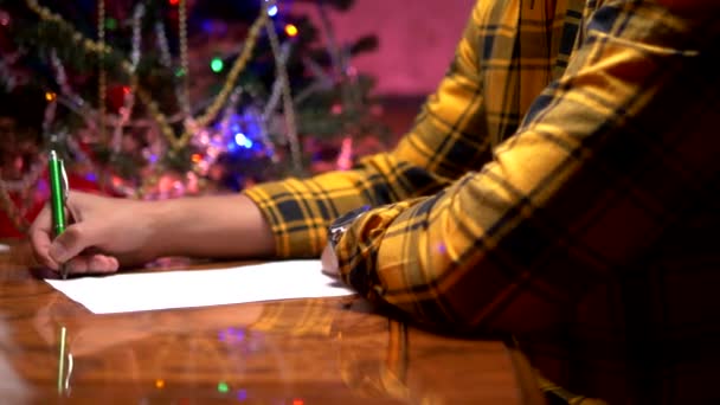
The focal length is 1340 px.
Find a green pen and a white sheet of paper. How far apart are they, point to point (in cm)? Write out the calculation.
Green pen: pixel (58, 197), depth ≈ 140.7 cm
White sheet of paper: pixel (201, 287), depth ≈ 128.2 cm
Gap in the image plane ≈ 18.7 cm
Depth gap = 140.7 − 128.2 = 12.5 cm
Straight-line distance = √(gap in the image plane² + depth gap²) = √(18.7² + 12.5²) = 22.5 cm
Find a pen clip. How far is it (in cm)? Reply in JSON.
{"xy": [64, 181], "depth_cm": 141.3}
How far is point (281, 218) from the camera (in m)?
1.512
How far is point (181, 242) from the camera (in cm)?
147.9
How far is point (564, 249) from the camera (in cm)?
109.6
